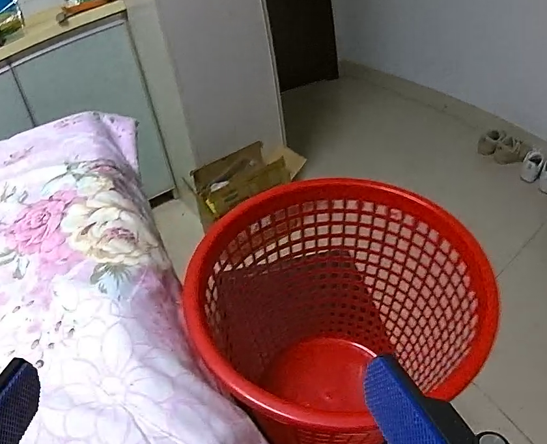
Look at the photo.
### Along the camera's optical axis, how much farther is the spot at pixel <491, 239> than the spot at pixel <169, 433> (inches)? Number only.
40.1

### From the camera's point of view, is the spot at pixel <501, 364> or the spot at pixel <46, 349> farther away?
spot at pixel <501, 364>

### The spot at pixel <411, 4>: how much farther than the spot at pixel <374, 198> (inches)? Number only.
56.2

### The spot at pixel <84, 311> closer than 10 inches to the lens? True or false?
True

